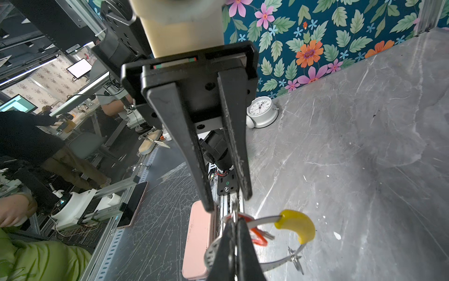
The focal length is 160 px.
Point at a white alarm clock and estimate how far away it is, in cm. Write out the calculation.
Location: (262, 110)
Opposite edges: (262, 96), (262, 127)
Apparent size = 127 − 96 = 31 px
Real size ≈ 12.1 cm
Depth = focal length × real size ÷ apparent size = 160 × 12.1 ÷ 31 = 62.5 cm
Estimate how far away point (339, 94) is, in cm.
51.8
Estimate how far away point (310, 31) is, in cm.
57.7
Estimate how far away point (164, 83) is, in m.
0.102
